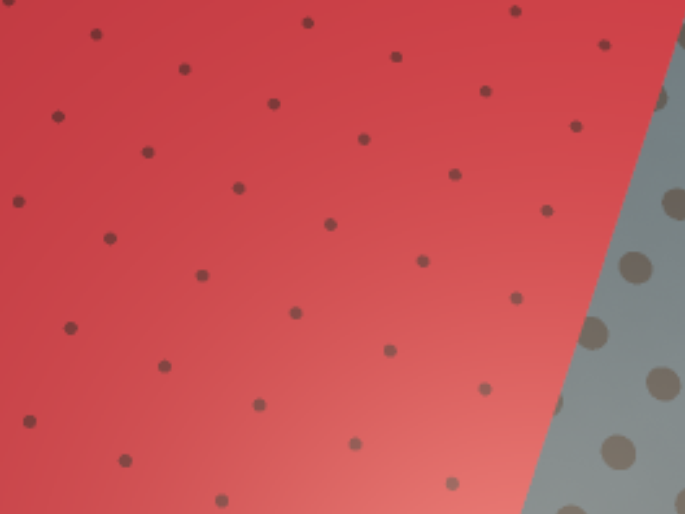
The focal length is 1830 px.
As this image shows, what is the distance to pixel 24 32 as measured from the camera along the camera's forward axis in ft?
1.71

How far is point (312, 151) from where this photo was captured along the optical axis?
1.713 feet

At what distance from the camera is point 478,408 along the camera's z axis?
0.51m

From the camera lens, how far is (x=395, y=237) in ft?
1.70
